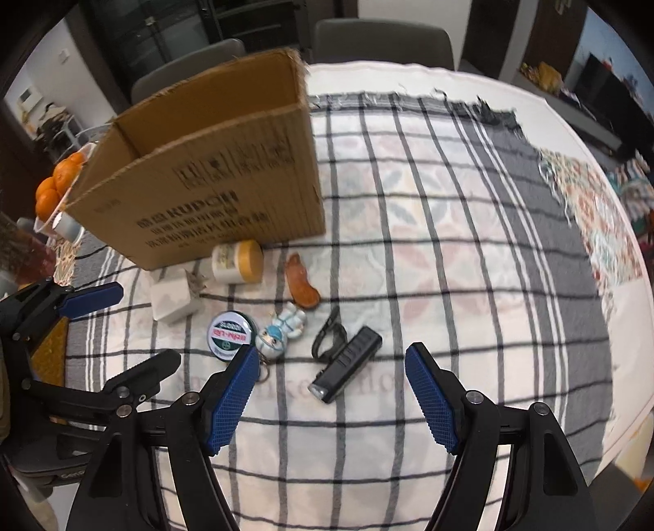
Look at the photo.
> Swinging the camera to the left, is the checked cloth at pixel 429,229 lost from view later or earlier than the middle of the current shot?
earlier
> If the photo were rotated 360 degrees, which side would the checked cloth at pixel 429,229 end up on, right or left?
right
